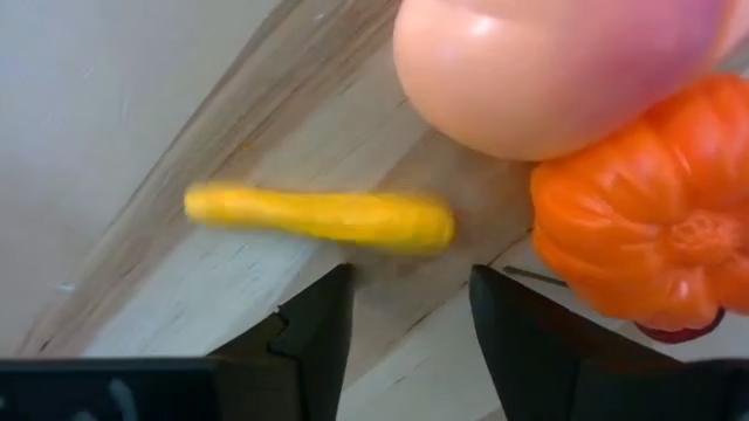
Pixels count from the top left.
**Hauling the thin yellow vegetable @ (318,219) over to the orange pumpkin @ (644,239), which side of the thin yellow vegetable @ (318,219) is the trailing side, right or left?**
left

**Scanning the image like a line of English text, which would you come to first, the orange pumpkin @ (644,239) or the thin yellow vegetable @ (318,219)?**
the thin yellow vegetable

